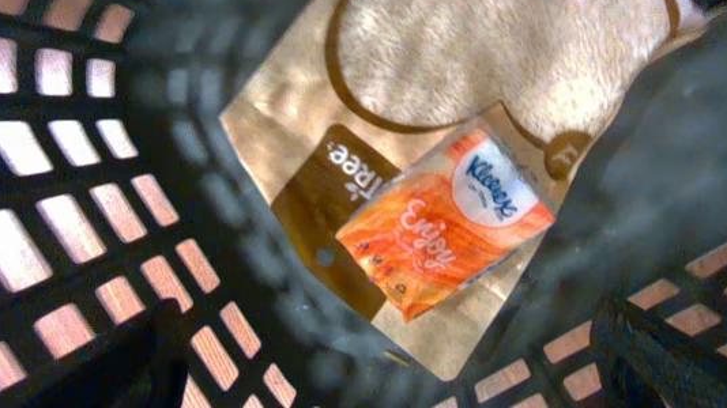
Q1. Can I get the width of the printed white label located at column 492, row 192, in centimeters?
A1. 2.5 cm.

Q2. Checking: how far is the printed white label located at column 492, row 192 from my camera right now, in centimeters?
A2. 16.6 cm.

